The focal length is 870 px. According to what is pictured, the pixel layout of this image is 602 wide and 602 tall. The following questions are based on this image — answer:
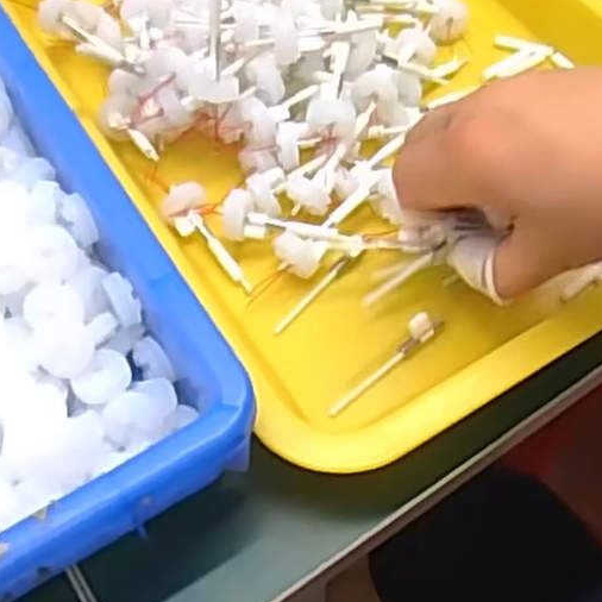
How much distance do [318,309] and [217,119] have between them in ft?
0.311

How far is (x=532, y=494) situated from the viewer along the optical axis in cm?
57.7

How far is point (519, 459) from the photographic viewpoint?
808 millimetres

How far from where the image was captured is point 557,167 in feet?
0.895

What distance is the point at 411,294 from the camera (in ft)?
1.169

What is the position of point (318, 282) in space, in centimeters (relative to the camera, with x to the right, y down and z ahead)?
(0.7, -0.8, 36.0)

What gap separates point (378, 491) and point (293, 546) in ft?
0.121

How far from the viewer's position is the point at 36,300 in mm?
314

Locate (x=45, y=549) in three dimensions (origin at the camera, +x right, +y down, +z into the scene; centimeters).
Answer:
(-7.2, 7.0, 25.2)

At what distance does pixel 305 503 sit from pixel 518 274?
0.378ft

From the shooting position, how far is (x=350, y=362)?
1.129 feet

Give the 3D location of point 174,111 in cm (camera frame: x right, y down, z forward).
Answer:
(-5.4, -8.2, 37.7)

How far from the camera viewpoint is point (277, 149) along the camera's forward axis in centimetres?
37.0

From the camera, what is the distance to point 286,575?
0.998 feet

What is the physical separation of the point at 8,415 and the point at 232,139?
5.93 inches

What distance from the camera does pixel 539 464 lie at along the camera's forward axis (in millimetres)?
814
